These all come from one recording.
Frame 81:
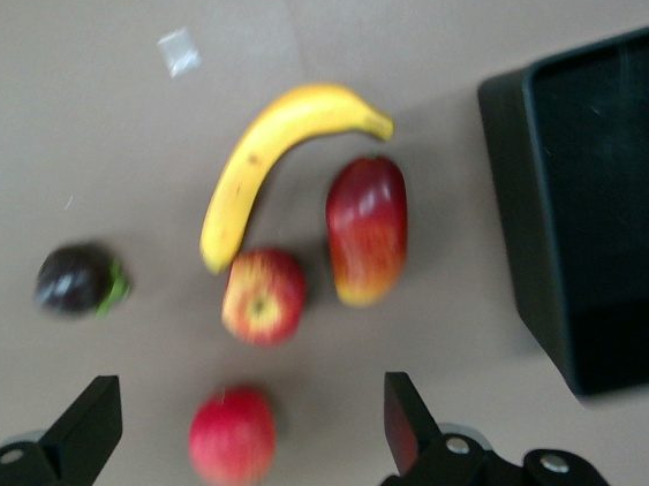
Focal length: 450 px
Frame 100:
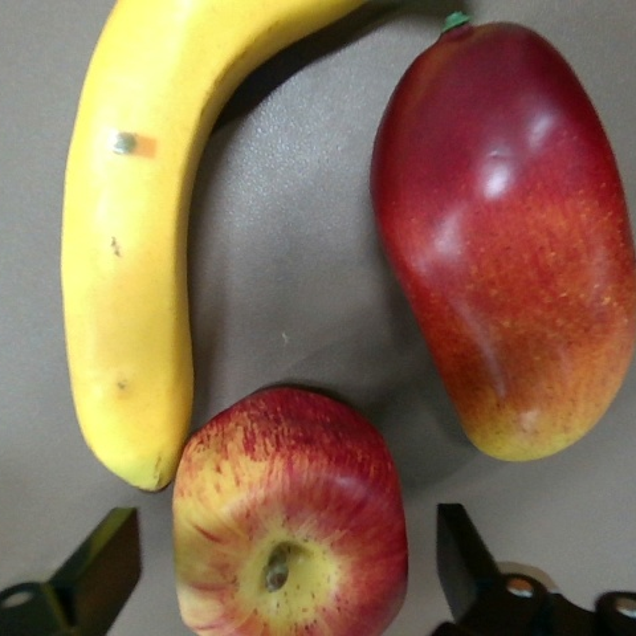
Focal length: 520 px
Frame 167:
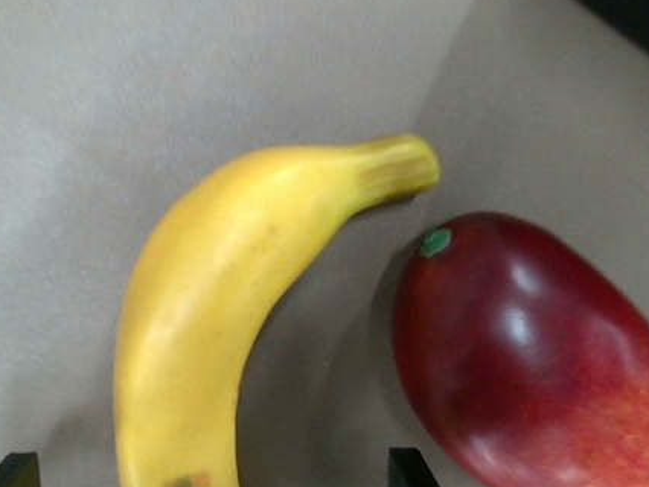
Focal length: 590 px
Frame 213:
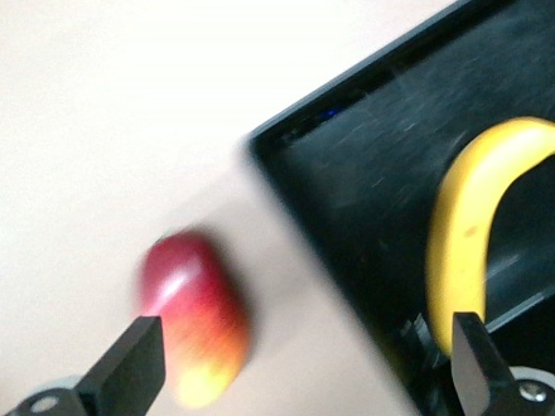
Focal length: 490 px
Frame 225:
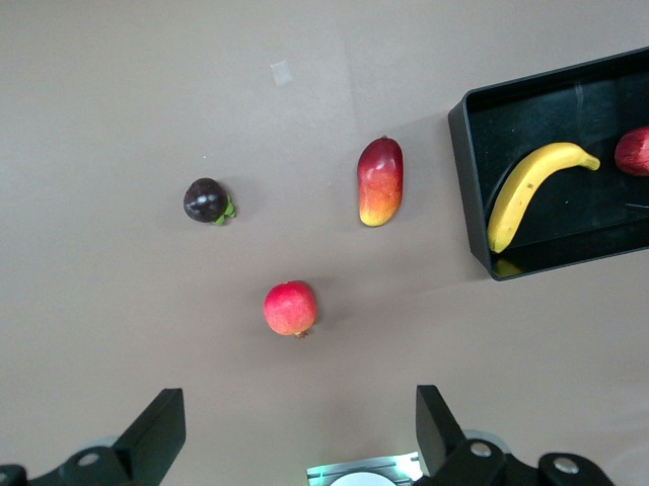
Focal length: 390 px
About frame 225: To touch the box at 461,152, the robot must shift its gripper 18.6 centimetres to the right, 15.6 centimetres up and 36.6 centimetres forward.
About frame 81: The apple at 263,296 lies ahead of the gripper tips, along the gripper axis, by 18.1 centimetres.
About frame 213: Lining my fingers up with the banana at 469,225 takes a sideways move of 9.8 centimetres to the right.
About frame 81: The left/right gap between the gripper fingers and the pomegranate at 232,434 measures 3.4 centimetres to the left.
